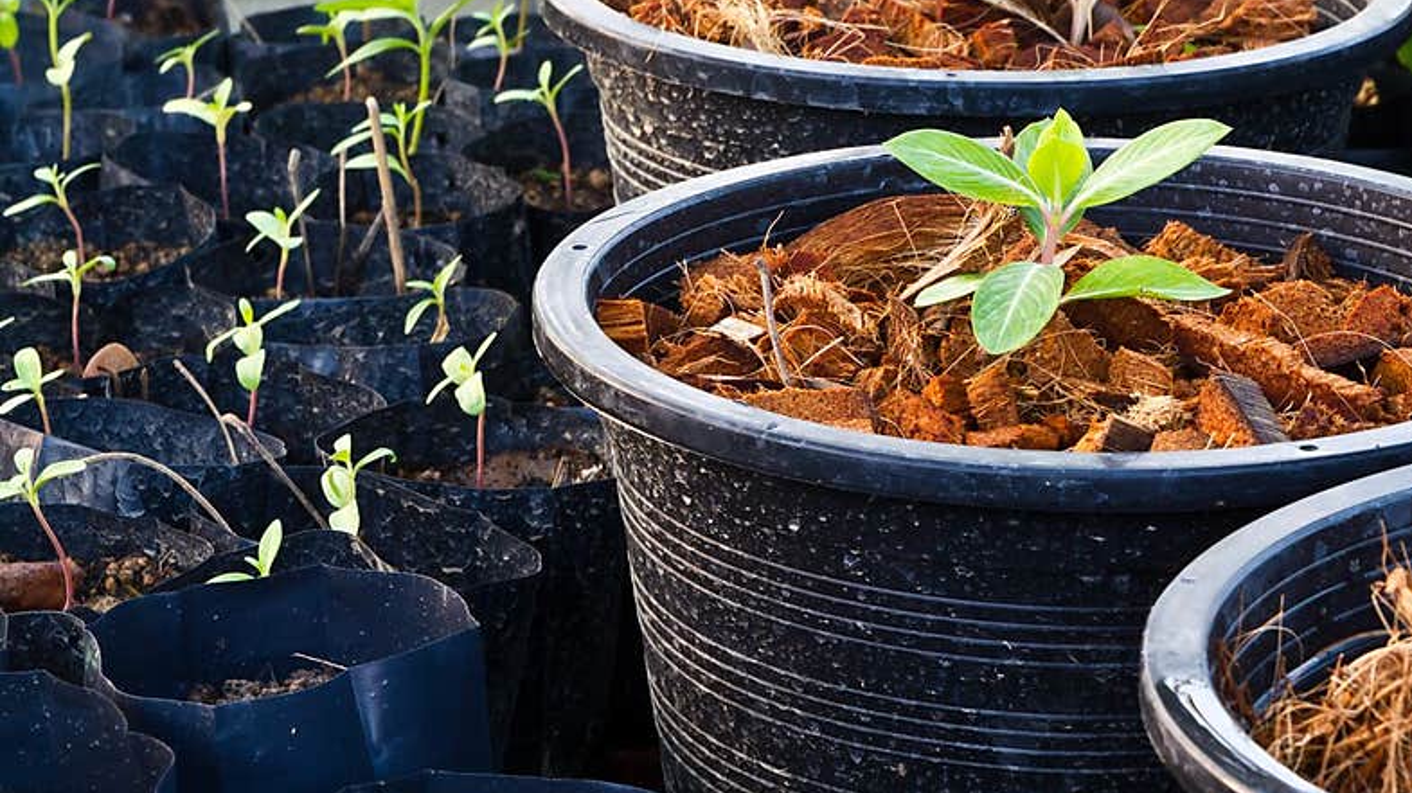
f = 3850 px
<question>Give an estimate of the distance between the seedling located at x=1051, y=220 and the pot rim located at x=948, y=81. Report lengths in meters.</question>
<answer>0.16</answer>
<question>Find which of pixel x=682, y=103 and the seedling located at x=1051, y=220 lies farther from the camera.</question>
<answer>pixel x=682, y=103</answer>
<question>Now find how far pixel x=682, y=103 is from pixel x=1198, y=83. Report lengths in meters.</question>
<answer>0.19</answer>
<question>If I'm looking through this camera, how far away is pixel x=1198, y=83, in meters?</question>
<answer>1.25</answer>
